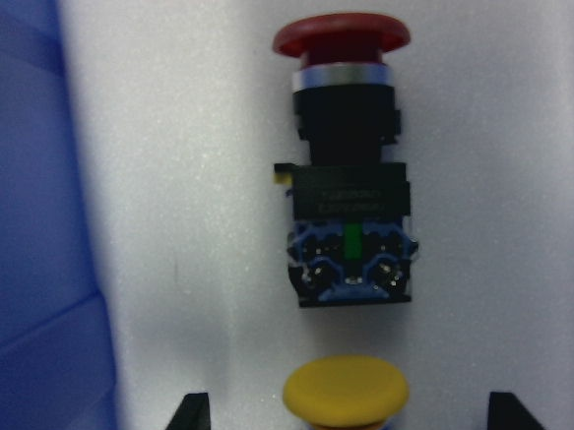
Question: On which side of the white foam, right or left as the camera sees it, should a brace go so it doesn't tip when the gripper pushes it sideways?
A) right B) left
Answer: B) left

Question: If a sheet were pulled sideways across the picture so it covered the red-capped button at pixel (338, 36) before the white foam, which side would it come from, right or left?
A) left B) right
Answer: B) right

